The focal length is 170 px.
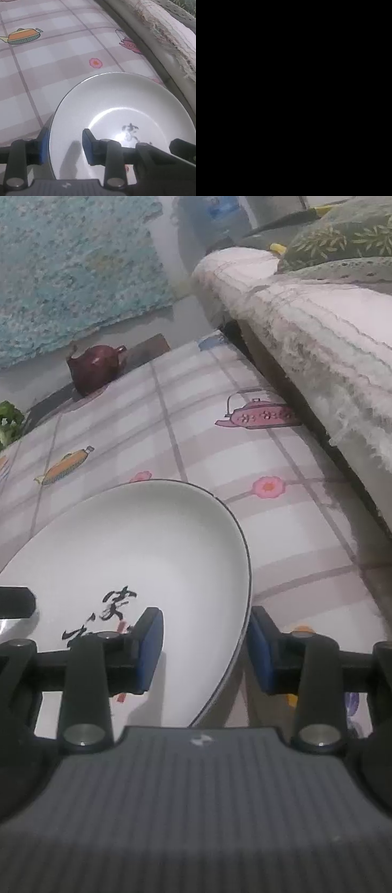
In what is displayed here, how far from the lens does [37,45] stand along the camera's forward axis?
0.828 feet

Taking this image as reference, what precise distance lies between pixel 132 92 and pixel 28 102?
5.09 inches

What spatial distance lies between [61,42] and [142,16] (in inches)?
7.14

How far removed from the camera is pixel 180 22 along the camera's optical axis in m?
0.359

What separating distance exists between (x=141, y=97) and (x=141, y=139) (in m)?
0.053

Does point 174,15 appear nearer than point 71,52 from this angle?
No

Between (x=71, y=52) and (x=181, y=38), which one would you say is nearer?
(x=71, y=52)

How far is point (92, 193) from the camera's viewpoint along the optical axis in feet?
0.184

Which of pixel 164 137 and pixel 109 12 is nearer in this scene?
pixel 164 137

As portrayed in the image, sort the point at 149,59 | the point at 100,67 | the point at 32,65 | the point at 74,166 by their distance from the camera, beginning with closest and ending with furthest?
the point at 74,166 < the point at 32,65 < the point at 100,67 < the point at 149,59

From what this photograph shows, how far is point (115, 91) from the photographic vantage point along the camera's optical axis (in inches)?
8.13

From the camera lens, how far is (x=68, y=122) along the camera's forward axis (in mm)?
169

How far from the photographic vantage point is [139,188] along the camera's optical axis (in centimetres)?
5.8

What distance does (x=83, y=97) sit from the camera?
18.6 cm

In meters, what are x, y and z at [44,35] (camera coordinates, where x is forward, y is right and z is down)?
(0.267, -0.089, -0.107)

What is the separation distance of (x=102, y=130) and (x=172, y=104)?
100 millimetres

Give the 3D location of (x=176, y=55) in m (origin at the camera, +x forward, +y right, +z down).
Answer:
(0.284, 0.147, -0.074)

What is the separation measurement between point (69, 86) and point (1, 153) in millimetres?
151

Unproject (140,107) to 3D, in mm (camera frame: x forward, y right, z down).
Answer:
(214, 55, 12)

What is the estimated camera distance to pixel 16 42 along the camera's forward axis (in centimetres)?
24.6

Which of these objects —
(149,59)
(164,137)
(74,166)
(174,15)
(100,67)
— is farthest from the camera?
(174,15)

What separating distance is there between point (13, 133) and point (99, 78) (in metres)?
0.117

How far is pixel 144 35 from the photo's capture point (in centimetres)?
32.9
